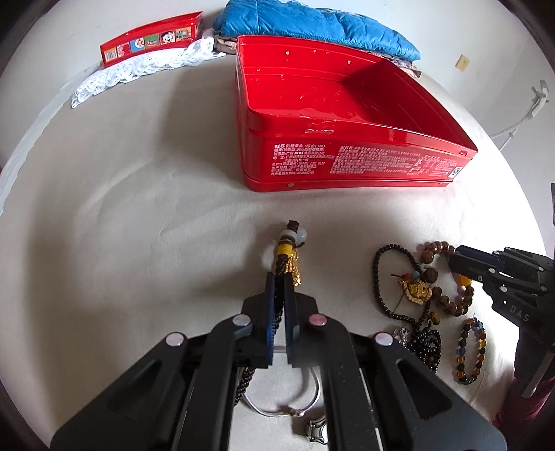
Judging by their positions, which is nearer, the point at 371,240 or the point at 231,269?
the point at 231,269

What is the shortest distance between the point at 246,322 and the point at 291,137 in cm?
9.9

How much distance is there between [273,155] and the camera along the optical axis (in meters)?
0.127

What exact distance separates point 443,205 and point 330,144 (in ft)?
0.542

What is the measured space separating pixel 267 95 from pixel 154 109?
0.144m

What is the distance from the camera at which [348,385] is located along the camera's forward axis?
0.154 ft

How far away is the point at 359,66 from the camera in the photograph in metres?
0.256

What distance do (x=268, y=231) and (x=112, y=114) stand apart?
0.278 meters

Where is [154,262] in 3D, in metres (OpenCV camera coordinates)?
(-0.083, 0.023, 0.124)

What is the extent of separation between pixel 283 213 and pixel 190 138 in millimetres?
117

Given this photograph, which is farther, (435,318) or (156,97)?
(156,97)

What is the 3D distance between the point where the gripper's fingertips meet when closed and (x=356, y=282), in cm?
5.4

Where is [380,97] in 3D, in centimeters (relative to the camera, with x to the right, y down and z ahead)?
(17.1, -21.9, 27.8)

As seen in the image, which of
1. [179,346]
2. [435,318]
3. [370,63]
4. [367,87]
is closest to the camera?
[179,346]

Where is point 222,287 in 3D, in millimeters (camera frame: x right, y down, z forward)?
(-34, 36, 123)

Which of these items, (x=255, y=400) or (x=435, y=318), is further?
(x=435, y=318)

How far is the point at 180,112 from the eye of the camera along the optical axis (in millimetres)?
197

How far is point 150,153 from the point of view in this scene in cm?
16.5

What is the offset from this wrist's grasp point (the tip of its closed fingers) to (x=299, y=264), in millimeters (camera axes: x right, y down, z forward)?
(13, -11, 6)

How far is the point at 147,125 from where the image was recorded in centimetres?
18.4

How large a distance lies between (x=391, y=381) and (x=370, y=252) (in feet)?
0.368

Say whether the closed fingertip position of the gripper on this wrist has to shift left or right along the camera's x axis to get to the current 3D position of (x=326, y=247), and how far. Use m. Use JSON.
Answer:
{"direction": "right", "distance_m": 0.034}

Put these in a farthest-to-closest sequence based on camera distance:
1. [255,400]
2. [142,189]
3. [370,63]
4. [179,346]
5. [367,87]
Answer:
1. [367,87]
2. [370,63]
3. [142,189]
4. [255,400]
5. [179,346]

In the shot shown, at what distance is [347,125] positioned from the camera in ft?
0.365

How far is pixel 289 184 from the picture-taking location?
0.155m

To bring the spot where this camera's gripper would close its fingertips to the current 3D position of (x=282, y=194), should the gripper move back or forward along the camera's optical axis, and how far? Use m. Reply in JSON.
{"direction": "forward", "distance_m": 0.029}

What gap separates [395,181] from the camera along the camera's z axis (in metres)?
0.172
